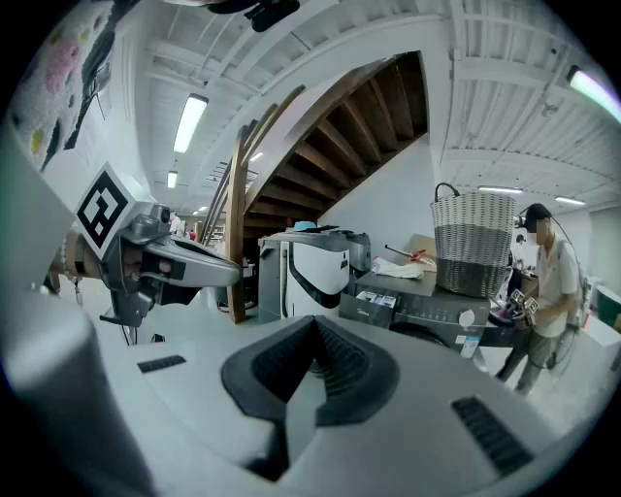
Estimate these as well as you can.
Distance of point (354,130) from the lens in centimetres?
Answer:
119 centimeters
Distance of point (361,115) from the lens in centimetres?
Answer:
111 centimeters
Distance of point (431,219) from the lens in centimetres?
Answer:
154 centimeters
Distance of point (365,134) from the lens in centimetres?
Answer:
122 centimeters
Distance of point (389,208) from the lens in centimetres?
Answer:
181 centimeters
